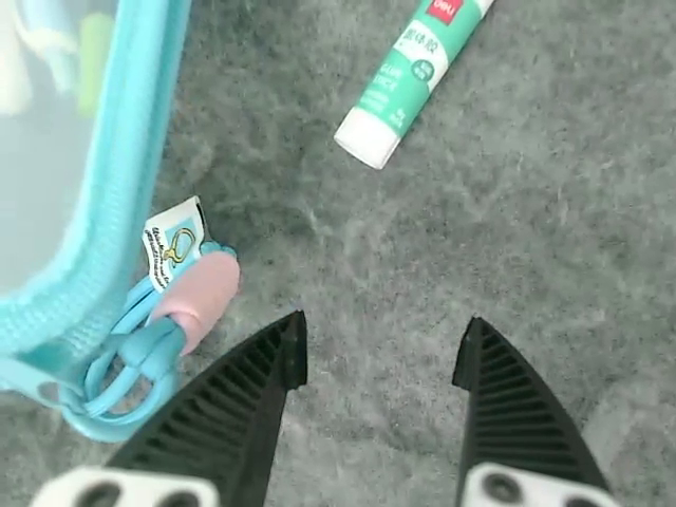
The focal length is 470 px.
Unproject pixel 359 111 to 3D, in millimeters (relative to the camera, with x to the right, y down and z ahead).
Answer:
(4, -47, 159)

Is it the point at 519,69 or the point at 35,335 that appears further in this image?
the point at 519,69

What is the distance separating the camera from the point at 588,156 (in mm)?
176

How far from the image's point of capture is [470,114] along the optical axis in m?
0.176

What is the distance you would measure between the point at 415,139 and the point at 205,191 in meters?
0.081

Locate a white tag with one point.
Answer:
[174,243]

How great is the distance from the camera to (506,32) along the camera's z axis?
175 mm

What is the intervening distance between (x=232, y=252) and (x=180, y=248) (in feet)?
0.064

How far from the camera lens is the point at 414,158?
178 millimetres

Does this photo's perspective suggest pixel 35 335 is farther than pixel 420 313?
No

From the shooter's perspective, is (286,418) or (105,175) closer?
(105,175)

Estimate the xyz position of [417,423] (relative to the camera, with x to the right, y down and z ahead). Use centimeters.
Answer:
(2.7, 6.5, 18.4)

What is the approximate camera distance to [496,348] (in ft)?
0.383

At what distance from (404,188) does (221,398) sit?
10.9 centimetres

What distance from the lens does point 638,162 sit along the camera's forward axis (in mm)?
176

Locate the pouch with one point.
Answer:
(42, 190)

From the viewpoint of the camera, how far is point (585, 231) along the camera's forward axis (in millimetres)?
178

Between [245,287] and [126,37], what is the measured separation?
9.7 cm

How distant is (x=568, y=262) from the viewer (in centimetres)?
17.9

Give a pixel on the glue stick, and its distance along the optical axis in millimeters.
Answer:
(407, 79), 157 millimeters
